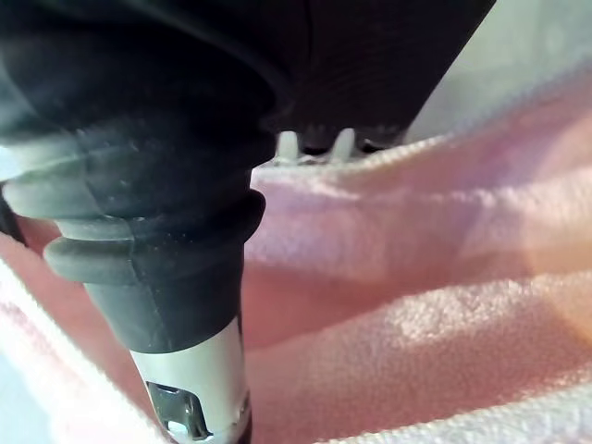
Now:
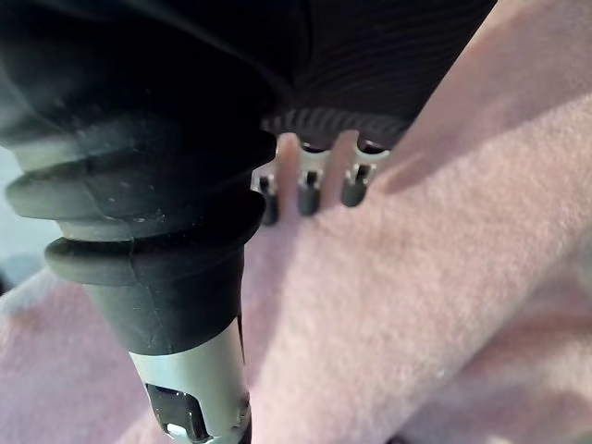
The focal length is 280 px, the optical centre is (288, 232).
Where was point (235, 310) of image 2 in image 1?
on the gripper
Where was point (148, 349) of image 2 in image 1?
on the gripper
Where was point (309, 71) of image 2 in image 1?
on the gripper
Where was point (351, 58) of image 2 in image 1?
on the gripper
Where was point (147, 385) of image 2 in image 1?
on the gripper
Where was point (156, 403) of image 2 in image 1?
on the gripper
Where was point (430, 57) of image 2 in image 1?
on the gripper
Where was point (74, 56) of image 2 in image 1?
on the gripper
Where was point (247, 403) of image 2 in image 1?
on the gripper
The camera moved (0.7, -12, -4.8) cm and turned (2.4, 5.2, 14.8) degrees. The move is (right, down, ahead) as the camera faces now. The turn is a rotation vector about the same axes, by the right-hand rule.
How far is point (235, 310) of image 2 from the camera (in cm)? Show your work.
In image 1: it moves with the camera, so can't triangulate
Depth by eye ≈ 8.2 cm
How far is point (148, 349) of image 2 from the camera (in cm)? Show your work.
In image 1: it moves with the camera, so can't triangulate
Depth by eye ≈ 7.6 cm
